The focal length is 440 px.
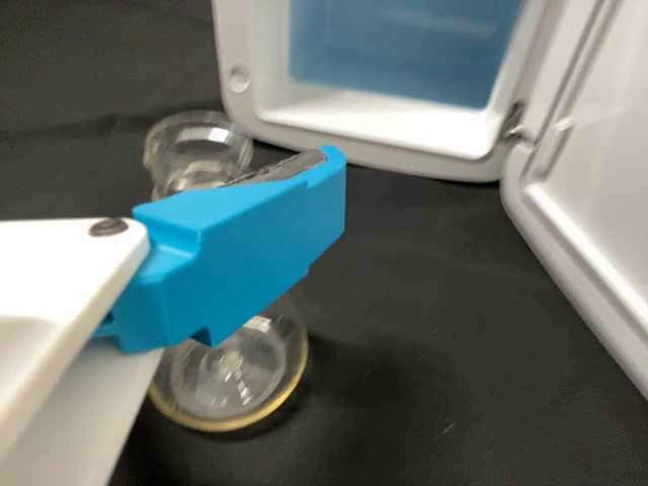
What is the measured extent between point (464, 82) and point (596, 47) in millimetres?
194

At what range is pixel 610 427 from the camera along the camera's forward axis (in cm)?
22.6

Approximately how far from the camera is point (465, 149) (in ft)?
1.231

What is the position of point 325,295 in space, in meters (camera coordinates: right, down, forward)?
(0.004, 0.033, 0.285)

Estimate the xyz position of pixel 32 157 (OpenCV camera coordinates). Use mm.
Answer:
(-252, -76, 392)

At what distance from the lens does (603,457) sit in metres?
0.215

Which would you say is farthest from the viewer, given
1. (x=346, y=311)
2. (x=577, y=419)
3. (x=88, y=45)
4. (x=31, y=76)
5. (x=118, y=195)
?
(x=88, y=45)

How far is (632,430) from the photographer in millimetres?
225

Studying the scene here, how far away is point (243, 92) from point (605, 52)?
26.9cm

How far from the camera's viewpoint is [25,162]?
0.386m

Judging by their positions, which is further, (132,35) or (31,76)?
(132,35)

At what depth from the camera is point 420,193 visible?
372 millimetres

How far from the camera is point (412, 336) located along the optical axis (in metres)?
0.263

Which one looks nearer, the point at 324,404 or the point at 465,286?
the point at 324,404

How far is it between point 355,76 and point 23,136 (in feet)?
1.093

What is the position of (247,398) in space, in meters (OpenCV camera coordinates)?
(-0.037, 0.079, 0.227)

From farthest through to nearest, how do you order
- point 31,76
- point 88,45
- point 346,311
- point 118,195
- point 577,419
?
point 88,45, point 31,76, point 118,195, point 346,311, point 577,419

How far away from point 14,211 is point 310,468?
0.957ft

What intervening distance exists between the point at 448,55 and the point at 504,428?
16.66 inches

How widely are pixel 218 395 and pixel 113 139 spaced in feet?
0.978

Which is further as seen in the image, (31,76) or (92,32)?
(92,32)

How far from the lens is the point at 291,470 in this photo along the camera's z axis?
0.205m

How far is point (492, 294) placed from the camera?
29.1 centimetres
